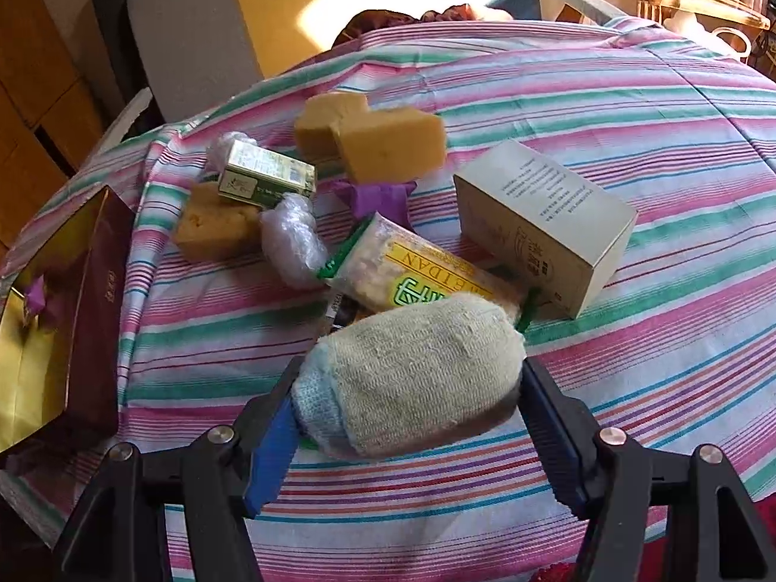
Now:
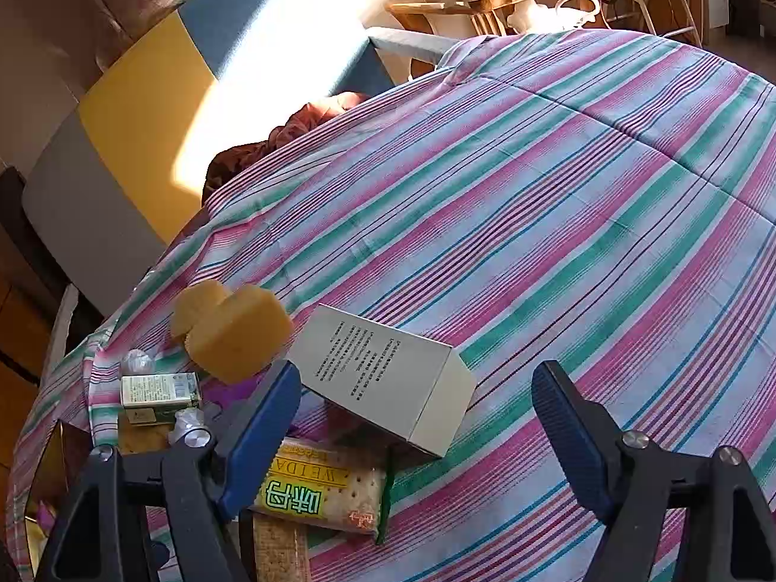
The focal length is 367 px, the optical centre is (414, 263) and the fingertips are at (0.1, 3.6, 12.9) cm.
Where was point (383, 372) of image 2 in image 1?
[575, 207]
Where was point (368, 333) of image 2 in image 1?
[561, 174]
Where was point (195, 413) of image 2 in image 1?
[305, 201]
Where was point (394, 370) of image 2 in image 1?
[585, 210]
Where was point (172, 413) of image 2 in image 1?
[277, 193]
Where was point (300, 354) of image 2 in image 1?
[480, 170]
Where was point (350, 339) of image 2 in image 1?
[542, 173]
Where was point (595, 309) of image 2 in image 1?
[715, 256]
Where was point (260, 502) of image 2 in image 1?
[387, 296]
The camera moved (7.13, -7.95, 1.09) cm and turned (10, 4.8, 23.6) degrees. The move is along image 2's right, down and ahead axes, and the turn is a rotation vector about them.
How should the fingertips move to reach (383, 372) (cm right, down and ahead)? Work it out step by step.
Match in image 1: (575, 207)
Lens distortion: too large to triangulate
Depth ≈ 17.5 cm
Right of the camera = (x - centre x) * depth / focal length = (383 - 414) * 17.5 / 367 = -1.5 cm
Down from the camera = (y - centre y) * depth / focal length = (372 - 263) * 17.5 / 367 = 5.2 cm
Offset = (right, down, depth) - fingertips = (-1.5, 5.2, 17.5) - (0.1, 3.6, 12.9) = (-1.6, 1.6, 4.6) cm
If I closed now, would that point be between the fingertips? no
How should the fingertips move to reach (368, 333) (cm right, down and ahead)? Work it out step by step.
Match in image 1: (561, 174)
Lens distortion: too large to triangulate
Depth ≈ 19.3 cm
Right of the camera = (x - centre x) * depth / focal length = (368 - 414) * 19.3 / 367 = -2.4 cm
Down from the camera = (y - centre y) * depth / focal length = (333 - 263) * 19.3 / 367 = 3.7 cm
Offset = (right, down, depth) - fingertips = (-2.4, 3.7, 19.3) - (0.1, 3.6, 12.9) = (-2.5, 0.1, 6.4) cm
If I closed now, would that point be between the fingertips? no
